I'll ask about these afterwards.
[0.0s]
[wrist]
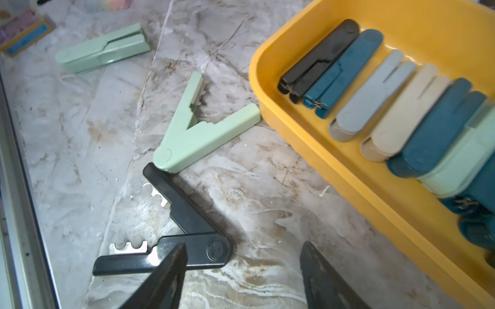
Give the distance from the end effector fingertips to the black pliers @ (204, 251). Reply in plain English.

The Euclidean distance from the gripper fingertips to the black pliers @ (204, 251) is 9 centimeters.

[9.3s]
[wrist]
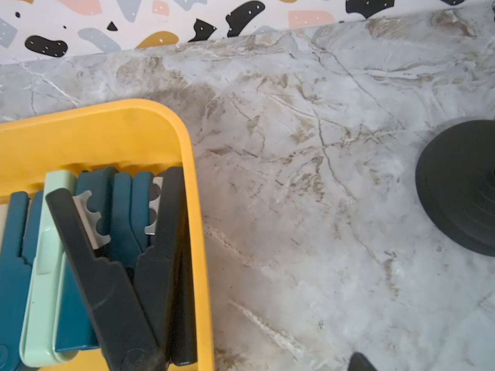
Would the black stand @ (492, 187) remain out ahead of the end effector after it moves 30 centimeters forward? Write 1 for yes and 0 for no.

0

